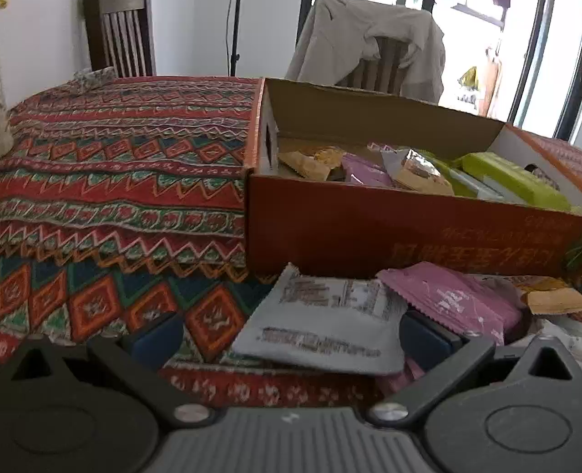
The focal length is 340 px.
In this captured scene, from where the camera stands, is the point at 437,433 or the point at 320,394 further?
the point at 320,394

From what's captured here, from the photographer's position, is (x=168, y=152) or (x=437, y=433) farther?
(x=168, y=152)

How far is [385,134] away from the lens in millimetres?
390

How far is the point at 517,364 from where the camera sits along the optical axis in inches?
2.75

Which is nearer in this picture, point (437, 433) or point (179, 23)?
point (437, 433)

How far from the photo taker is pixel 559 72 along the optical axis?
1.874m

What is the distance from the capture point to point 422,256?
209mm

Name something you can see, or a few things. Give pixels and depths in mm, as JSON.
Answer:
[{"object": "orange cardboard box", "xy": [408, 232], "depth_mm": 194}, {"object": "white packet", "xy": [317, 328], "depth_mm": 163}, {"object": "pink packet", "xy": [454, 300], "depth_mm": 153}]

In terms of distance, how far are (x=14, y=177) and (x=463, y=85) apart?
4.195 meters

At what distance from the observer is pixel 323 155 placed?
32.4 cm

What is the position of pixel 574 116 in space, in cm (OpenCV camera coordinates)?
(237.6, -99.6, 197.8)

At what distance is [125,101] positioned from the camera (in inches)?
18.36

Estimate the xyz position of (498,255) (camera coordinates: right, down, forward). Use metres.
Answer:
(0.151, 0.014, 0.214)

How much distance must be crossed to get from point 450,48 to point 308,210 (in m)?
3.976

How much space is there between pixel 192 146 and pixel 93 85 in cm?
37.3

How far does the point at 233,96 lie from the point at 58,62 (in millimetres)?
447

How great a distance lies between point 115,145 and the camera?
33.6cm

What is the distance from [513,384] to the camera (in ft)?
0.196
